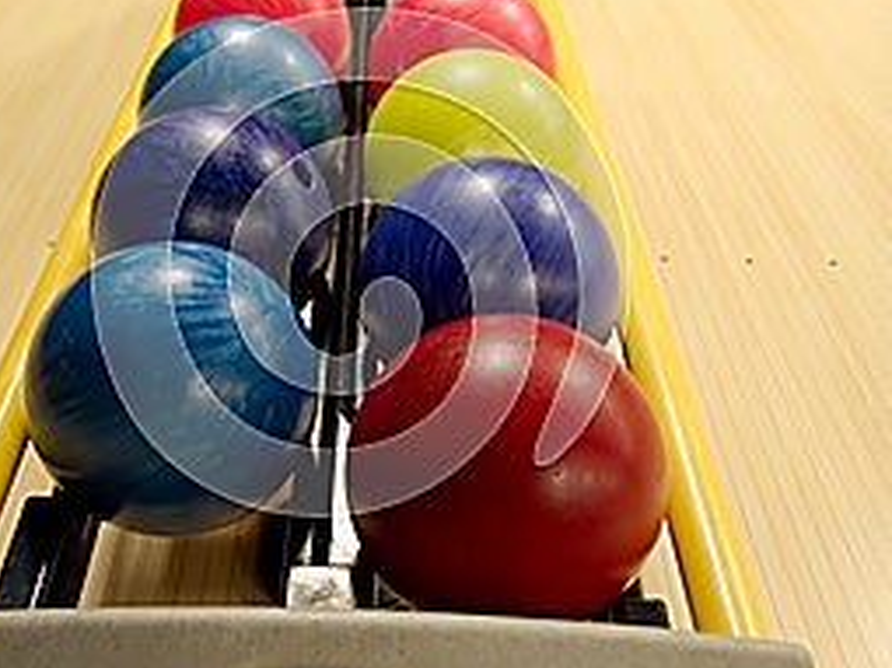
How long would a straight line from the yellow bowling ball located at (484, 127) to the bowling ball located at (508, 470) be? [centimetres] Best guess: 43.5 centimetres.
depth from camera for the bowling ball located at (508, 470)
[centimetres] That's 104.8 centimetres.
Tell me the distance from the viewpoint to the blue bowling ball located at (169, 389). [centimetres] It's roughly 113.7 centimetres from the lens.
